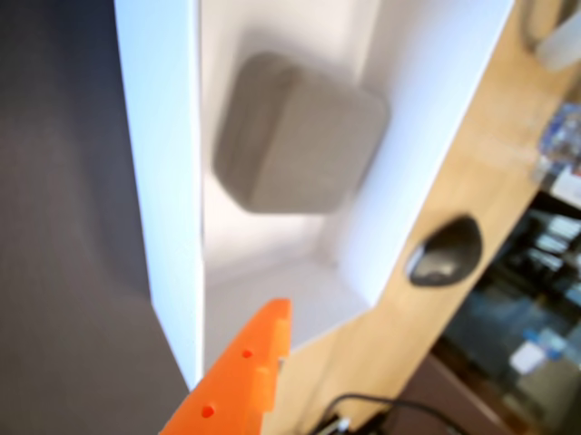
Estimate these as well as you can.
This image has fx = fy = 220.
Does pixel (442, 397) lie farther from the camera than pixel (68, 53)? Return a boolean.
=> True
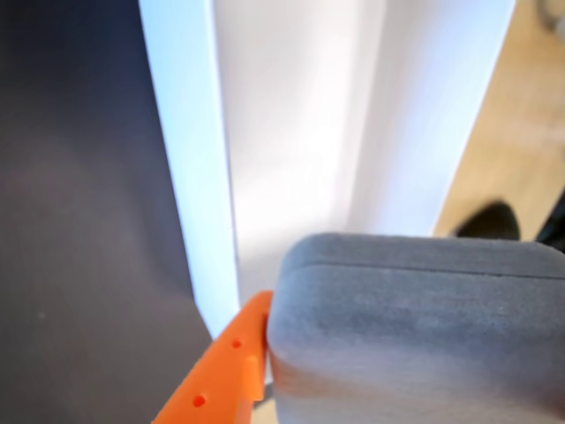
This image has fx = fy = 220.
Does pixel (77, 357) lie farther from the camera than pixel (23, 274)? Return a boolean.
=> True
